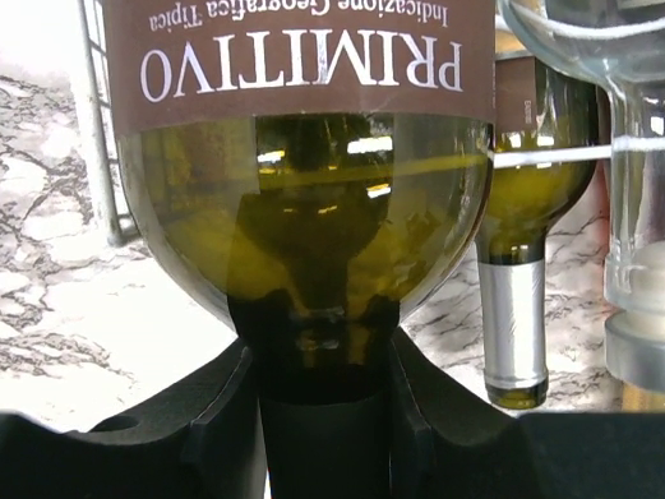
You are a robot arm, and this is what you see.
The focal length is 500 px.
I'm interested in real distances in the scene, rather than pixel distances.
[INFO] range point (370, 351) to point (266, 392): 23mm.
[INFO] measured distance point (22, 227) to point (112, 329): 63mm.
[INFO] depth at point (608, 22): 108mm.
